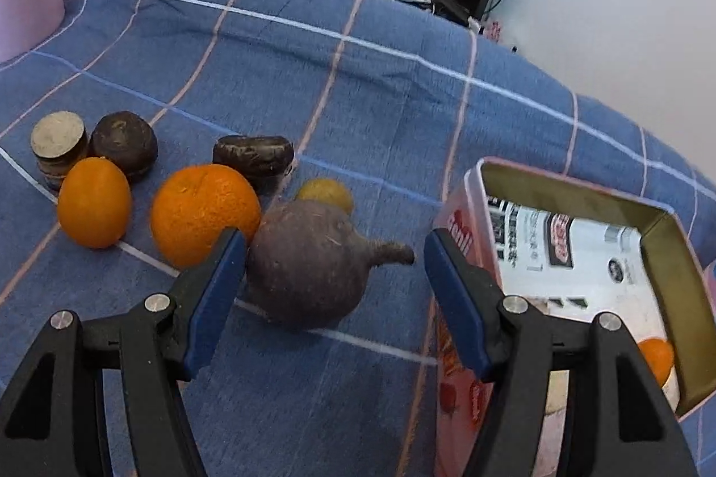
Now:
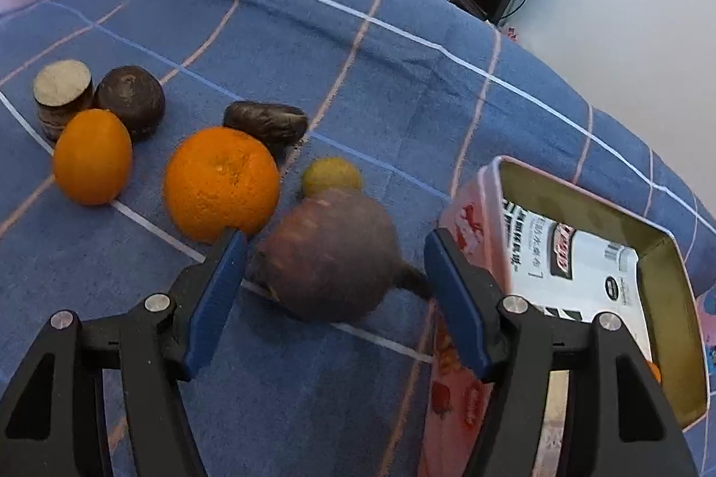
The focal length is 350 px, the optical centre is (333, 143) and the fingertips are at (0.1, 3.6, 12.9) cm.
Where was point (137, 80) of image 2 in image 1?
[128, 125]
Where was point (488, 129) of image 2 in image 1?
[473, 131]
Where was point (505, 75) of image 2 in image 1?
[485, 76]
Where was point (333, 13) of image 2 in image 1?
[309, 37]
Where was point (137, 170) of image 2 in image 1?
[137, 210]
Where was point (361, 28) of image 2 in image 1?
[338, 48]
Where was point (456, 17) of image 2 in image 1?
[431, 25]
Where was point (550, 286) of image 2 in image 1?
[551, 277]
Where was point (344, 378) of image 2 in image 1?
[352, 388]
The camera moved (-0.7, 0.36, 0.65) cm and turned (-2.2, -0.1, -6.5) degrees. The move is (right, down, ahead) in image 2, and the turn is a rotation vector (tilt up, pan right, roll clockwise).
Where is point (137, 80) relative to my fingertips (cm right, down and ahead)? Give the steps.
In image 1: (128, 125)
Lens distortion: too large to triangulate
Depth ≈ 14.9 cm
Right of the camera ≈ -9.5 cm
Down from the camera ≈ -3.1 cm
Offset = (right, down, depth) − fingertips = (-9.5, -3.1, 14.9) − (0.1, 3.6, 12.9) = (-9.6, -6.7, 2.0) cm
Is that point where the fingertips would close? no
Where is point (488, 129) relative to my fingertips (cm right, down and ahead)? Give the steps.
In image 1: (473, 131)
Lens distortion: too large to triangulate
Depth ≈ 20.9 cm
Right of the camera ≈ 10.0 cm
Down from the camera ≈ -0.9 cm
Offset = (right, down, depth) − fingertips = (10.0, -0.9, 20.9) − (0.1, 3.6, 12.9) = (9.9, -4.5, 8.0) cm
Is that point where the fingertips would close? no
